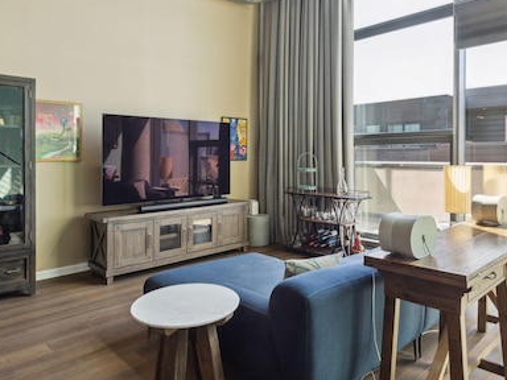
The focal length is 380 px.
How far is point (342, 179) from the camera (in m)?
4.383
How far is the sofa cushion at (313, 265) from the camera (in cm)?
201.8
